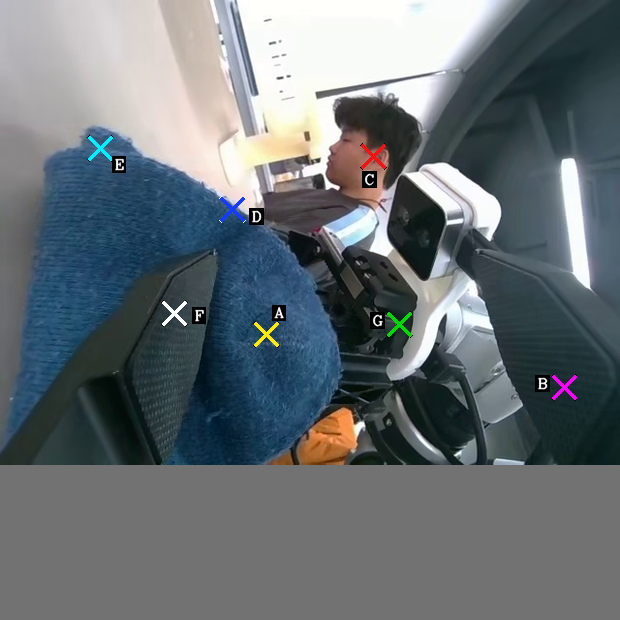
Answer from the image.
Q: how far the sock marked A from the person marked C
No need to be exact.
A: 87 cm
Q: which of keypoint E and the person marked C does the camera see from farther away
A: the person marked C
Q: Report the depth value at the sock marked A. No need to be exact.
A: 11 cm
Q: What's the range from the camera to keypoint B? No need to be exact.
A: 6 cm
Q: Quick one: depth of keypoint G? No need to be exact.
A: 17 cm
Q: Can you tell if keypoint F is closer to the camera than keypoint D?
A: yes
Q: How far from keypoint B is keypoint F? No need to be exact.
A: 7 cm
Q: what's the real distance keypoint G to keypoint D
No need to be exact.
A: 10 cm
